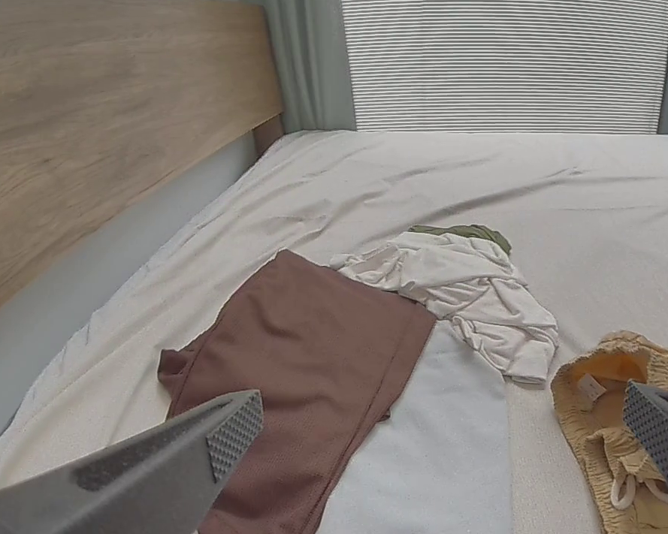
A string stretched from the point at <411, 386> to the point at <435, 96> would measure 1254 mm.
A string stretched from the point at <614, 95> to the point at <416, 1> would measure 881 mm.
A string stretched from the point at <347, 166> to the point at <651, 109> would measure 1310 mm.
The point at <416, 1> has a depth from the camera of 1182 mm.
